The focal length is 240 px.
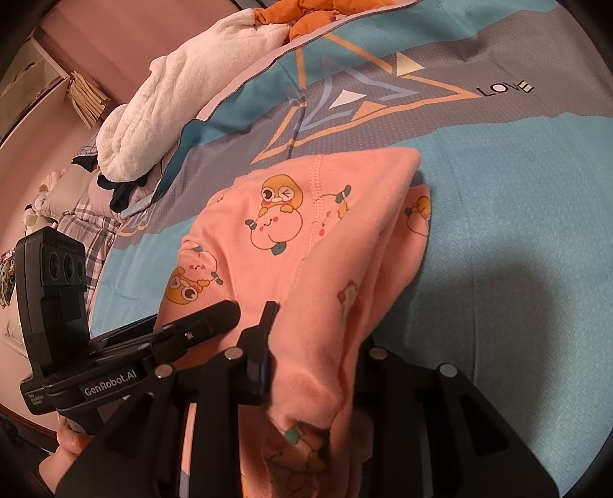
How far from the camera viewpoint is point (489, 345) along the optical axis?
0.066 metres

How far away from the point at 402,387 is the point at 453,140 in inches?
5.71

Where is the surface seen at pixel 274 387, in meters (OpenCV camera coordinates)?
(-0.011, 0.047, 0.070)

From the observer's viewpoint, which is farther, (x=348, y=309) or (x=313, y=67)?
(x=313, y=67)

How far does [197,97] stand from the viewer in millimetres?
333

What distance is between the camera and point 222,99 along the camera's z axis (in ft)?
0.916

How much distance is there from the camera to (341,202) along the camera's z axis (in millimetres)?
112

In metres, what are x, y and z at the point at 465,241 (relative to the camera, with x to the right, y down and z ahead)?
(0.073, -0.004, 0.091)

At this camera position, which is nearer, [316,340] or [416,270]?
[316,340]

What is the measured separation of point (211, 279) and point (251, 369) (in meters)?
0.088

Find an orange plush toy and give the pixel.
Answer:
[322,11]

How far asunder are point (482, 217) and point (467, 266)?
1.08 inches

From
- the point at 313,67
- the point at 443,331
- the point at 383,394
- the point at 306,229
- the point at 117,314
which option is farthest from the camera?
the point at 117,314

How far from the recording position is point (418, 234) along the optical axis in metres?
0.104

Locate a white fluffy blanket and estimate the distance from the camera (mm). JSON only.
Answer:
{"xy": [184, 99], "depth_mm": 322}

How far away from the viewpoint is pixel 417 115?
148 millimetres

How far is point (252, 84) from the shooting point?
25.0 cm

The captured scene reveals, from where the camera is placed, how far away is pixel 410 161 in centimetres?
9.7

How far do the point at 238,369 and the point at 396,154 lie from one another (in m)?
0.113
